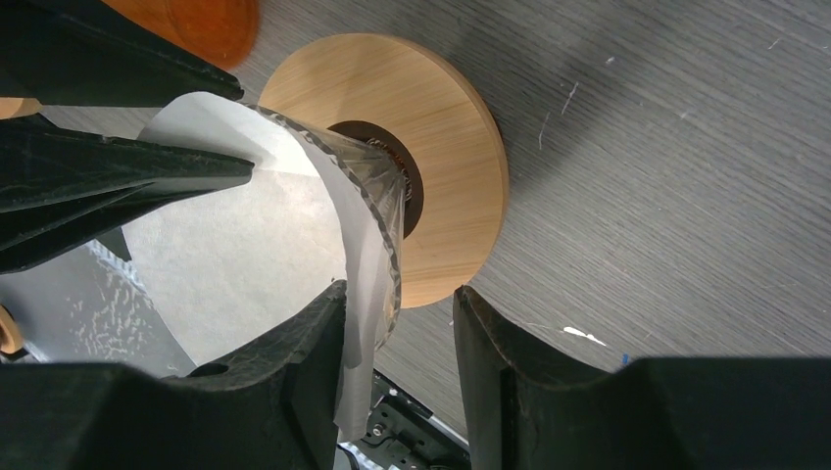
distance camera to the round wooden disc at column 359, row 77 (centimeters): 16.0
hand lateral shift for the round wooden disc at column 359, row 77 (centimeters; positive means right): -1.6
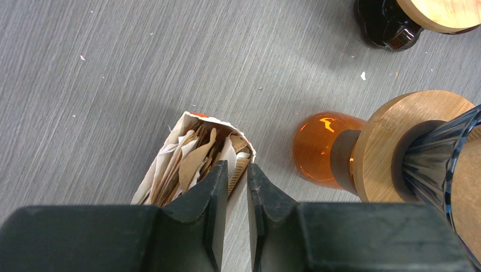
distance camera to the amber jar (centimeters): 24.1
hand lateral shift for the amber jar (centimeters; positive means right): 8.9
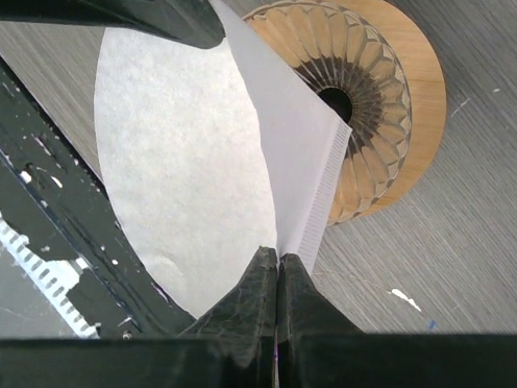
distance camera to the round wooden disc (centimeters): 22.2
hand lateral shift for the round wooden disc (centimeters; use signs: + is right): 6.0
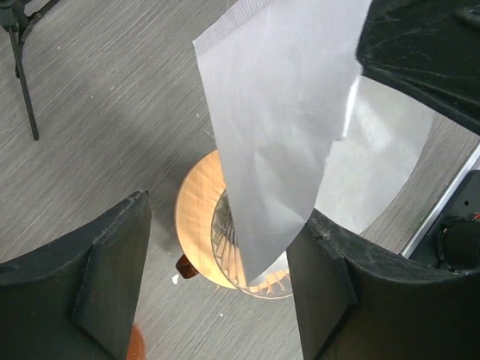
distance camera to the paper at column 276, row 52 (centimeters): 11.1
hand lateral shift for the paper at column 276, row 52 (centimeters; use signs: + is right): 1.9
